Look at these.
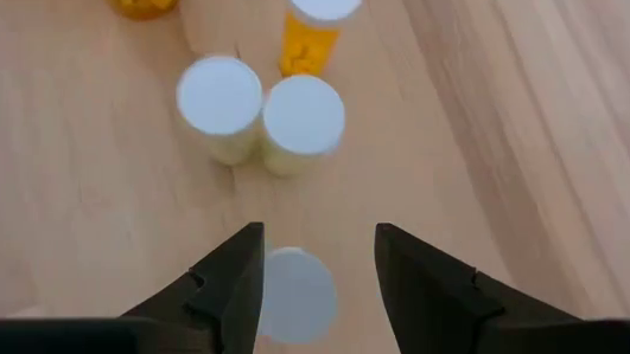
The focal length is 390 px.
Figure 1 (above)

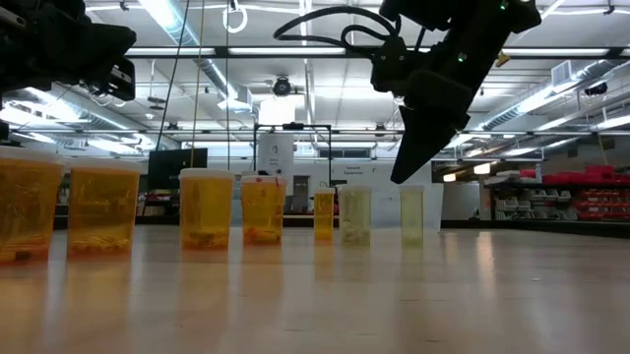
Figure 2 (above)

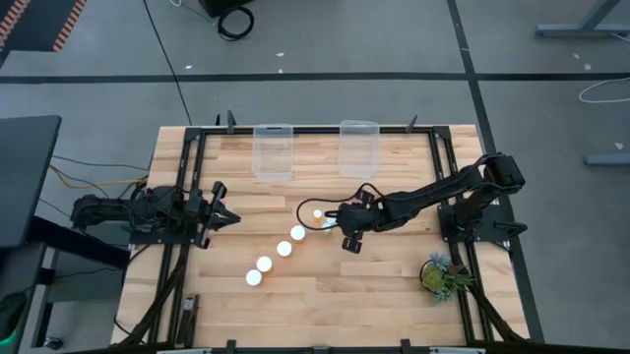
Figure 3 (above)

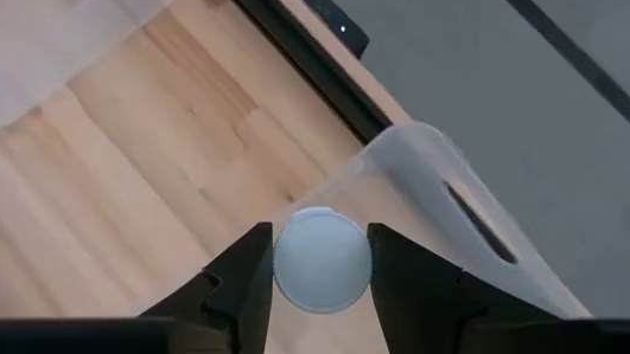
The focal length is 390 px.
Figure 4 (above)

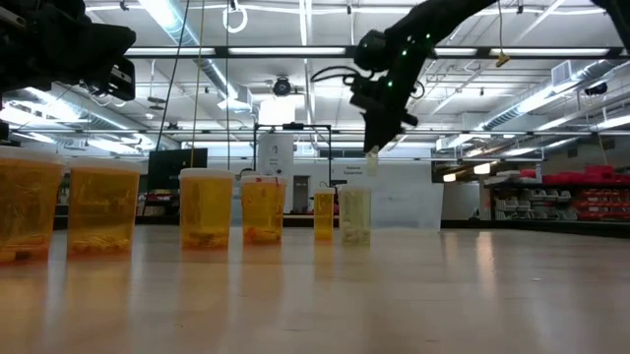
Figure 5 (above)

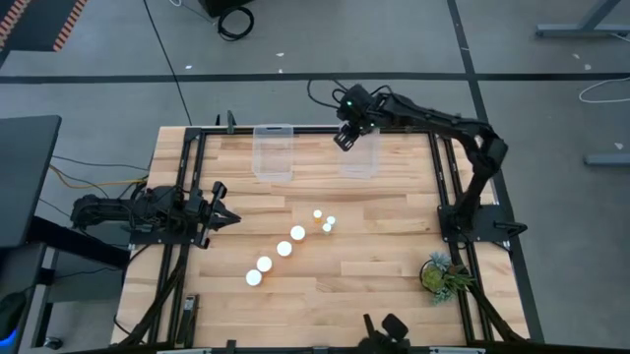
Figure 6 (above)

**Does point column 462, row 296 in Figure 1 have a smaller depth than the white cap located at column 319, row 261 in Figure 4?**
Yes.

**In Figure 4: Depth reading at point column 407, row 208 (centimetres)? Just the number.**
27.1

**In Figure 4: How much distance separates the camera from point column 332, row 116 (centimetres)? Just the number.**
27.5

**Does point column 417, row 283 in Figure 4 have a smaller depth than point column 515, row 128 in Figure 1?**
Yes.

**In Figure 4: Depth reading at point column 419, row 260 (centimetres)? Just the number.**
8.2

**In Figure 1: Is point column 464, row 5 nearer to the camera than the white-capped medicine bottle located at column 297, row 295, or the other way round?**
white-capped medicine bottle located at column 297, row 295

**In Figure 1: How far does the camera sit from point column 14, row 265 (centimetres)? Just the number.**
15.3

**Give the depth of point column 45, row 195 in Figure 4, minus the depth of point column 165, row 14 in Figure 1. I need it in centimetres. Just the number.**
6.0

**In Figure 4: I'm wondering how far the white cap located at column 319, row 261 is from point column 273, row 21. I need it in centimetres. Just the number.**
21.2

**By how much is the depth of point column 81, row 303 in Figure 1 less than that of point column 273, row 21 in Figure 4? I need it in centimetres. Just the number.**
11.0

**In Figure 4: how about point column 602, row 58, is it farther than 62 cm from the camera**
Yes.

